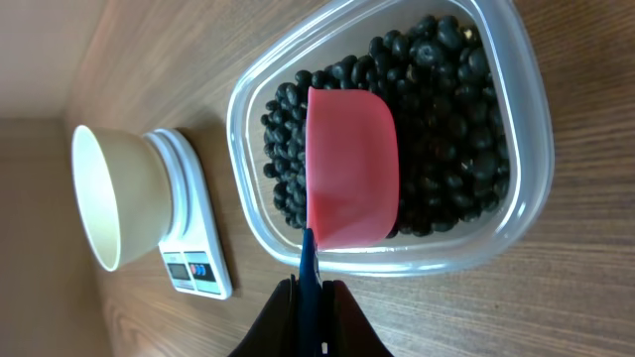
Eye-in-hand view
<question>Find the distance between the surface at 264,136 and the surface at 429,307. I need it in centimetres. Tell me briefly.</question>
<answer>Straight-line distance, the surface at 264,136 to the surface at 429,307: 15.5cm.</answer>
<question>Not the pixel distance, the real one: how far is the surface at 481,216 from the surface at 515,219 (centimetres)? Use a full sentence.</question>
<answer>Measured point to point, the surface at 481,216 and the surface at 515,219 are 3.3cm apart.</answer>
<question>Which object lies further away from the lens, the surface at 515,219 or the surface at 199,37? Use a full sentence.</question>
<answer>Comparing how far the surface at 515,219 and the surface at 199,37 are from the camera, the farther is the surface at 199,37.</answer>
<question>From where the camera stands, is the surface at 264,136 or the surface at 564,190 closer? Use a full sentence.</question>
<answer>Weighing the surface at 264,136 against the surface at 564,190 for camera distance, the nearer is the surface at 564,190.</answer>
